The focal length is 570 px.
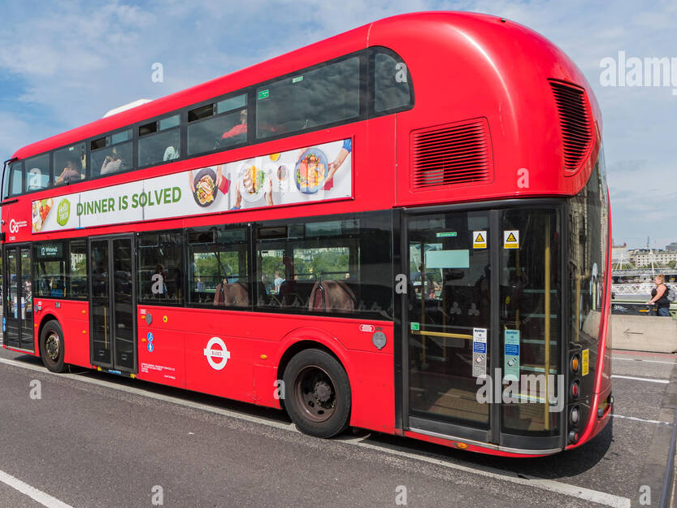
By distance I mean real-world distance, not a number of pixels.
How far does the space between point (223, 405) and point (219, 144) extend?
3.60 meters

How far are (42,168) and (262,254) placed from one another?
20.5 ft

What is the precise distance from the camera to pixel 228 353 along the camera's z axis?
7.33 m

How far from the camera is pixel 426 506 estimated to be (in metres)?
4.74

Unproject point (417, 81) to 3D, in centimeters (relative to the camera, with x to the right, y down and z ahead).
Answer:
(75, -167, 555)

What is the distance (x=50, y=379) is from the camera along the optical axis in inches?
387

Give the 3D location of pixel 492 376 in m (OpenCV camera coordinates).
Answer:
(1.31, 1.05, 5.19)

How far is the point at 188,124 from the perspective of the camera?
7.69 metres

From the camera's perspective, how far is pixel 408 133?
5.60 meters

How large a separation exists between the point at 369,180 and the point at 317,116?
3.29ft

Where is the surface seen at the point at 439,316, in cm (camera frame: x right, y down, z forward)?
(92, 57, 550)

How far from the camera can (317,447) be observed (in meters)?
6.22

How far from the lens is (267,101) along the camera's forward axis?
6.72m

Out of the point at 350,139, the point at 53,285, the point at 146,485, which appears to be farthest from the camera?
the point at 53,285

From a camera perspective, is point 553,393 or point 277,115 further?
point 277,115

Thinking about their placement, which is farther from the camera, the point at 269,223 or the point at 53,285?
the point at 53,285

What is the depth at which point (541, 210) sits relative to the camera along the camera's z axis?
5091 mm

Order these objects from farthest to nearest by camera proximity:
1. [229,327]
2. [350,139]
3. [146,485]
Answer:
[229,327]
[350,139]
[146,485]

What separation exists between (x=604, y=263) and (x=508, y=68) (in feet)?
7.39

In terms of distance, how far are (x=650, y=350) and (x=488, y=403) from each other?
1037 cm

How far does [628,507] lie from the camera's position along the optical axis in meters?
4.85

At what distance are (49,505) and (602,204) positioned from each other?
18.9 feet

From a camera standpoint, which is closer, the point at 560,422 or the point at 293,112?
the point at 560,422
